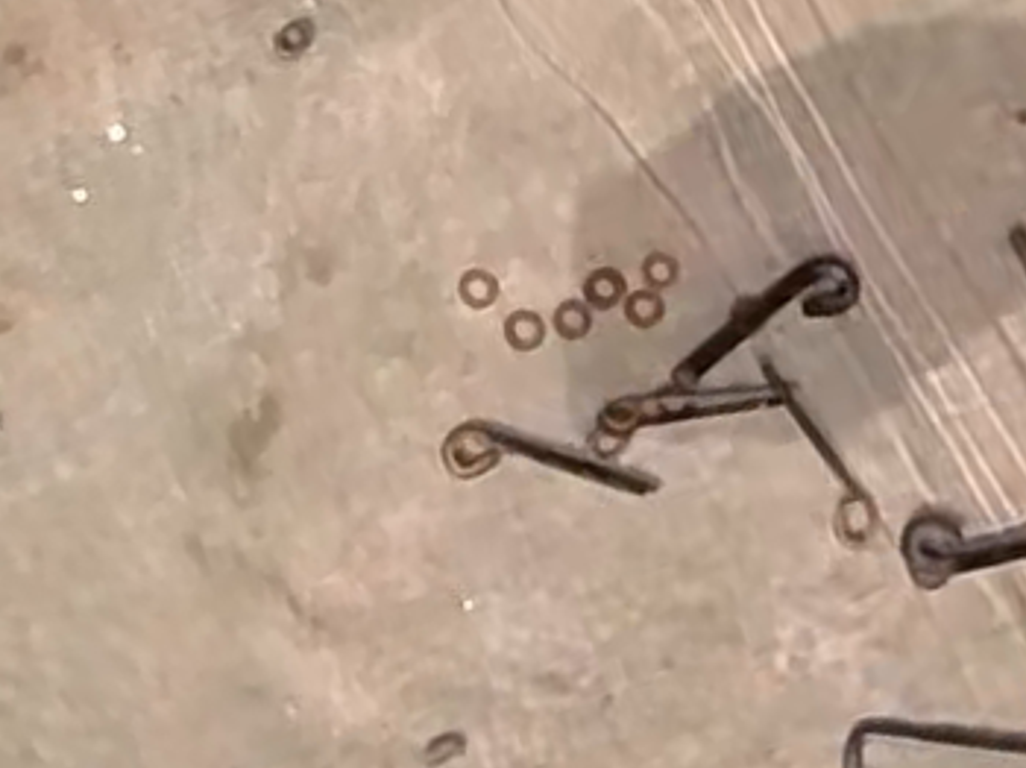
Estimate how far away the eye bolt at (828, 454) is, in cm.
52.9
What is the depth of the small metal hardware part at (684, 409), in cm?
53.2
